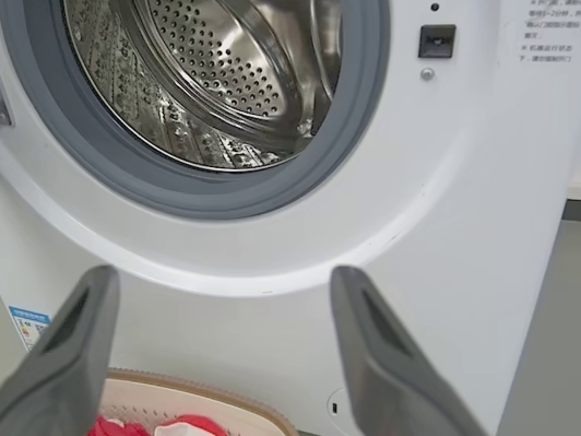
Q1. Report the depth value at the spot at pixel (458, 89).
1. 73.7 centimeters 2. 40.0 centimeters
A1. 2.

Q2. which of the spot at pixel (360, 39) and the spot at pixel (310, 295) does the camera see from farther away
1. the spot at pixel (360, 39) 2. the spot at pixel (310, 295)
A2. 2.

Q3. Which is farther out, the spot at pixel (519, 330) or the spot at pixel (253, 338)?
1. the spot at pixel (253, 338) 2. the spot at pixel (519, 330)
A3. 1.

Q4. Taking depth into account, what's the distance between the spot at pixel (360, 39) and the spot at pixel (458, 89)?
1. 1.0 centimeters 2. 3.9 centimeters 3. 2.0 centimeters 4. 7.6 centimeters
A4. 4.

